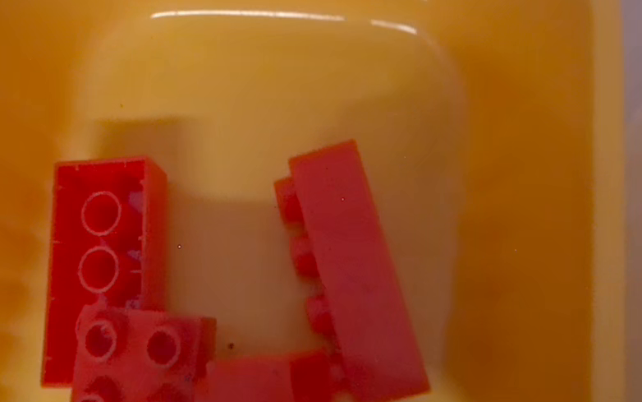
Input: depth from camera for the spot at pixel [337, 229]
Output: 150mm
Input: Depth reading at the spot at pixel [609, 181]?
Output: 120mm
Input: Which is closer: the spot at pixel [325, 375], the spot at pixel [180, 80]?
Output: The spot at pixel [325, 375]
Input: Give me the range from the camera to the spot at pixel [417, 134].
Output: 186mm
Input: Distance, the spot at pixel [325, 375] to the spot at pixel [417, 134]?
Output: 81mm
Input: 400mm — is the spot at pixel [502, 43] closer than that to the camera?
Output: Yes
